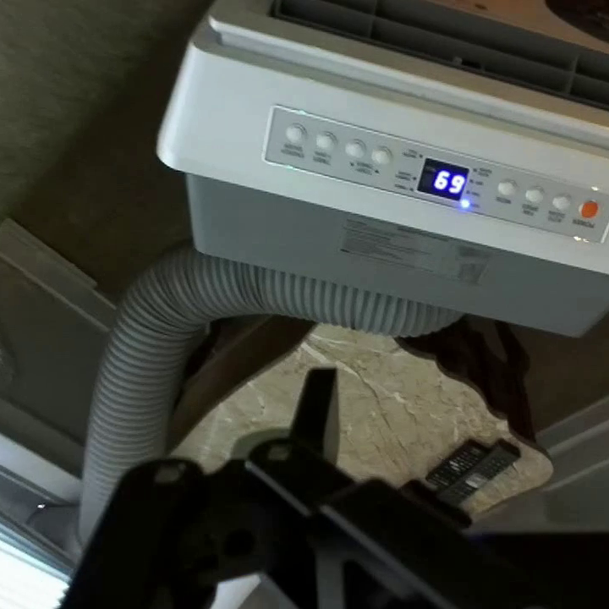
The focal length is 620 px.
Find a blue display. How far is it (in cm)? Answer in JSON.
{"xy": [441, 183], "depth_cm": 54.3}
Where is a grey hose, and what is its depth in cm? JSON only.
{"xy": [197, 288], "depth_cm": 89.5}
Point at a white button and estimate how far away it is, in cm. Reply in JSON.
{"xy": [295, 132], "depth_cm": 51.9}
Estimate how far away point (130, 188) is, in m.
1.527
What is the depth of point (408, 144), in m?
0.525
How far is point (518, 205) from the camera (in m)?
0.552
